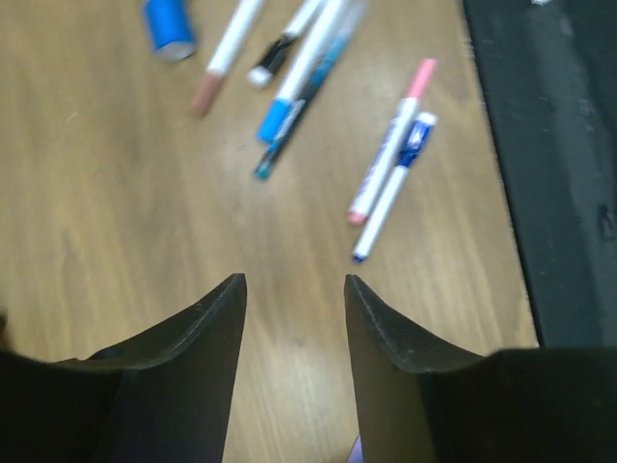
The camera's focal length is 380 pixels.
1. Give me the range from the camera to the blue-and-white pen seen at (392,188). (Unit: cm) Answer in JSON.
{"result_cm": 25.3}
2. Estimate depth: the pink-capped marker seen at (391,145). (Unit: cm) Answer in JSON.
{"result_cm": 25.7}
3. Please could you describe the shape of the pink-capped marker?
It is long, thin and straight, like a slim cylinder.
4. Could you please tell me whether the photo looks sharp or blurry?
The photo looks rather blurry, especially towards the top.
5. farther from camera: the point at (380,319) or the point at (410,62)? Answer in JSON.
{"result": "point at (410,62)"}
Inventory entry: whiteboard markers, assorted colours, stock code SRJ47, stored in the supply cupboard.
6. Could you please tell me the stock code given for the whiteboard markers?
The stock code given for the whiteboard markers is SRJ47.
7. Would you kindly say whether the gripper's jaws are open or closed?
Open, with a gap between them.
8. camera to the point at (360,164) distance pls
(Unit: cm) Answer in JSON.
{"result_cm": 26.6}
